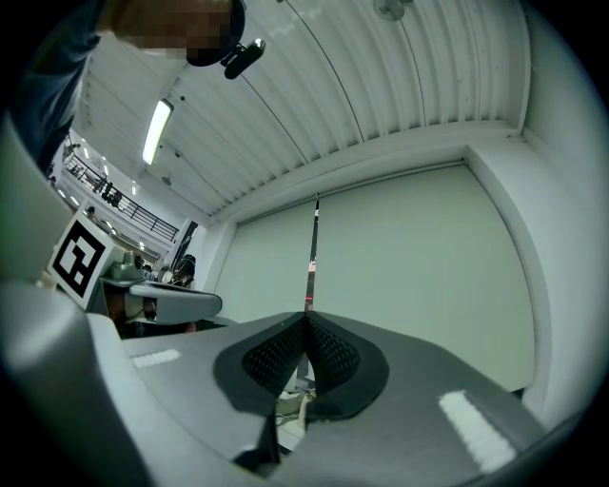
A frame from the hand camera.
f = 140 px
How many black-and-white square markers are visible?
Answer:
Just one.
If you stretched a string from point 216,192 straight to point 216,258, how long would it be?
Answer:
about 4 feet
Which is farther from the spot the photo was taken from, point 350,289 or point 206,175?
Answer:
point 206,175
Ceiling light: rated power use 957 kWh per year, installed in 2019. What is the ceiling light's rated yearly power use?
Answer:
The ceiling light's rated power use is 957 kWh per year.
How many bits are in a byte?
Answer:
Eight bits.
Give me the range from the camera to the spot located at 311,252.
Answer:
about 5 feet
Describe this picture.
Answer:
A fisheye view past grey gripper jaws with dark textured pads shows a large pale panel on a wall, a ribbed white ceiling, a black-and-white marker and part of a person's arm.
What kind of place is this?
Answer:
It is an indoor space with a ribbed white ceiling and white walls.
